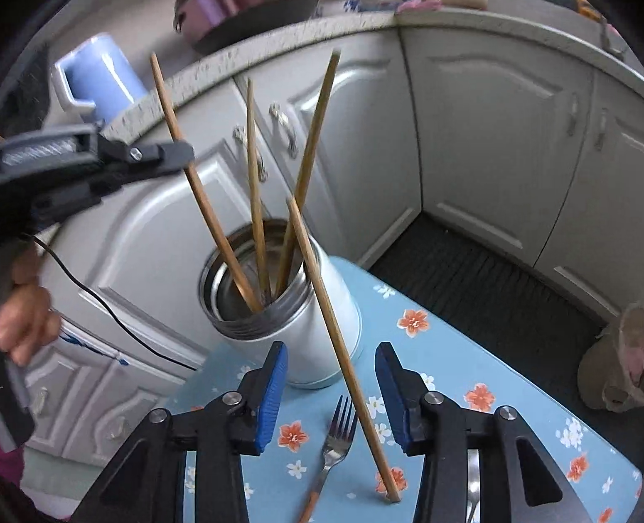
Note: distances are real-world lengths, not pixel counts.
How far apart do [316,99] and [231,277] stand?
0.384 metres

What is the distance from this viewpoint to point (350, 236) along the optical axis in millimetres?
672

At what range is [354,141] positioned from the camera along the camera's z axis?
0.519m

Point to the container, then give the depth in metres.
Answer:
(345, 314), 0.180 metres

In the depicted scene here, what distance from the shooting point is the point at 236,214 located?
412 millimetres

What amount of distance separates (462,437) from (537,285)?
0.912 metres

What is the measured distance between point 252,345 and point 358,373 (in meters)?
0.117

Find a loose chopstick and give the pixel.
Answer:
(323, 305)

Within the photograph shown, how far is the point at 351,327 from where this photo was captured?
7.58 inches

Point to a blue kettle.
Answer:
[99,86]

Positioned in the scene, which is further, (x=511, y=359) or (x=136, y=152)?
(x=511, y=359)

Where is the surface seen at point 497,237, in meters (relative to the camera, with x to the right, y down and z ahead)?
(0.559, -0.091, 0.683)

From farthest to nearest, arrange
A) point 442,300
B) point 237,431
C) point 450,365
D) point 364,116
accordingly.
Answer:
point 442,300
point 364,116
point 450,365
point 237,431

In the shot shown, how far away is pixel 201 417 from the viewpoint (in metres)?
0.061

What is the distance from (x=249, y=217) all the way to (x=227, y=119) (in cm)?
17.8

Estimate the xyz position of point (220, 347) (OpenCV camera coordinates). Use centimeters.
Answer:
(-12.3, 10.1, 27.8)

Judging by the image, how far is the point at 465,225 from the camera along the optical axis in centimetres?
77.1

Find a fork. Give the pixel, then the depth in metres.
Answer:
(338,430), 0.187 metres

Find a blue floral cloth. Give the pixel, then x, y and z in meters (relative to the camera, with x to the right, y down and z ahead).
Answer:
[468, 363], at (0.131, 0.089, 0.188)

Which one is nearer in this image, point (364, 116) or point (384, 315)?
point (384, 315)

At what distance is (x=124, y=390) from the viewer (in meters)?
0.362

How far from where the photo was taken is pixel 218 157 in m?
0.345
